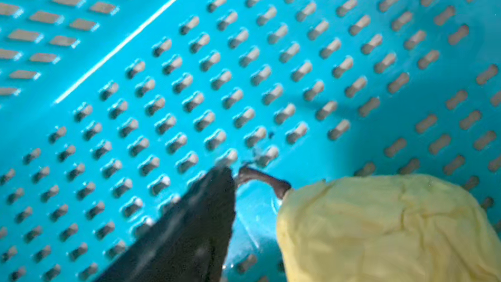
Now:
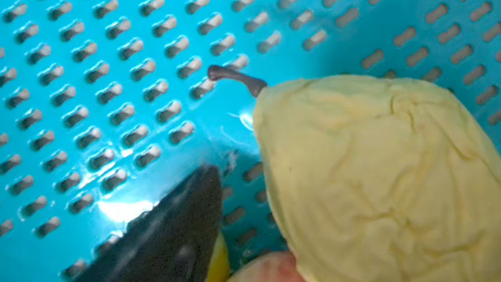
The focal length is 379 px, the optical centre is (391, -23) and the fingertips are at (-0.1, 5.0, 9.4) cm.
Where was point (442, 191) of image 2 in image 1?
out of view
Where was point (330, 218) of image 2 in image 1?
out of view
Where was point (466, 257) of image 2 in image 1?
out of view
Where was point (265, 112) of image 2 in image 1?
[285, 223]
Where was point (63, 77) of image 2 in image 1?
[122, 170]
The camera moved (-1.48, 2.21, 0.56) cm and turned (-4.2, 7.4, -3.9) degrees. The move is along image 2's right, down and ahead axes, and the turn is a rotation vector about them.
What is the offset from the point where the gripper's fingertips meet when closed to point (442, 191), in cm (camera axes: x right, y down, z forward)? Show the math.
Match in image 1: out of view, so can't triangulate
Depth ~ 9.5 cm
Right of the camera ~ 1.3 cm
Down from the camera ~ 5.1 cm
From the fingertips = (right, down, depth) - fingertips = (1.3, 5.1, 9.5) - (-0.1, 5.0, 9.4) = (1.4, 0.1, 0.1) cm
Would the fingertips close on that exact spot? yes
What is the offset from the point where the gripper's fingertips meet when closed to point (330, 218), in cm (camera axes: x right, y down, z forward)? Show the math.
Match in image 1: out of view, so can't triangulate
Depth ~ 9.3 cm
Right of the camera ~ -1.5 cm
Down from the camera ~ 5.6 cm
From the fingertips = (right, down, depth) - fingertips = (-1.5, 5.6, 9.3) - (-0.1, 5.0, 9.4) = (-1.4, 0.6, -0.1) cm
Would the fingertips close on that exact spot? yes
